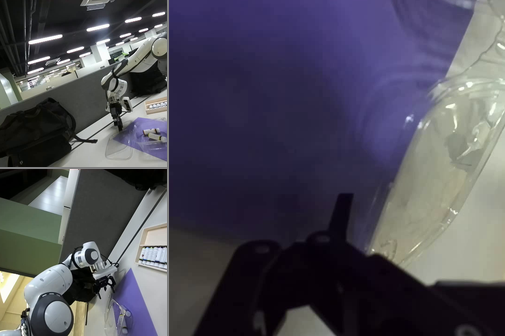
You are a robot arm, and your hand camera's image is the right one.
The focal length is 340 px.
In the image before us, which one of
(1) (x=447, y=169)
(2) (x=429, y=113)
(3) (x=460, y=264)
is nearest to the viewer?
(2) (x=429, y=113)

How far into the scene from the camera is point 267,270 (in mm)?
101

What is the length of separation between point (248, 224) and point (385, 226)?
4.32 inches

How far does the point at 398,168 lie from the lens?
0.713 ft

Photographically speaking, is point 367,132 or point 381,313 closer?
point 381,313

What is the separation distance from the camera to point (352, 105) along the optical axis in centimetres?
16.6

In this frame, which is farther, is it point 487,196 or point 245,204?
point 487,196

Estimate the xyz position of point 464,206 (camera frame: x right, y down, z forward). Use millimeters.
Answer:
(137, 42, 356)

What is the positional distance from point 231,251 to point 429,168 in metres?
0.166

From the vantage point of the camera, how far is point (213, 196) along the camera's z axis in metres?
0.123

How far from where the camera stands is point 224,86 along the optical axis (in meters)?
0.116

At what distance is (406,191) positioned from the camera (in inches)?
9.27

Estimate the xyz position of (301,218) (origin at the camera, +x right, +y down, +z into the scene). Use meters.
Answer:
(-0.016, 0.023, 0.160)

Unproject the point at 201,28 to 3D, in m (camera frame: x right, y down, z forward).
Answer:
(-0.039, -0.040, 0.106)

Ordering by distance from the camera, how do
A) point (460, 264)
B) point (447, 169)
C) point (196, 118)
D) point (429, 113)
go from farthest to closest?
1. point (460, 264)
2. point (447, 169)
3. point (429, 113)
4. point (196, 118)

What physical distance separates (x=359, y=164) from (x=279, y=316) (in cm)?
9.1

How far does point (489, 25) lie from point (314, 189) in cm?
22.3

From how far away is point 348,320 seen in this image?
3.88 inches

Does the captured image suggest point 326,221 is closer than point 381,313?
No

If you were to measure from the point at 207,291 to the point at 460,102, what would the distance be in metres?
0.225

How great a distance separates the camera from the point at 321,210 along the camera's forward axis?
0.556 ft

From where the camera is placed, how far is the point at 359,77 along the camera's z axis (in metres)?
0.165

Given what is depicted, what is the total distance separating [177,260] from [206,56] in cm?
6.6
